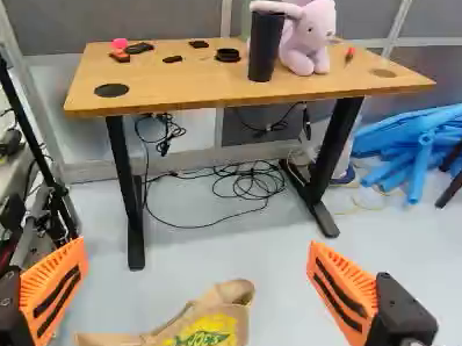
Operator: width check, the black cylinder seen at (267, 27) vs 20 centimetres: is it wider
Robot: nope
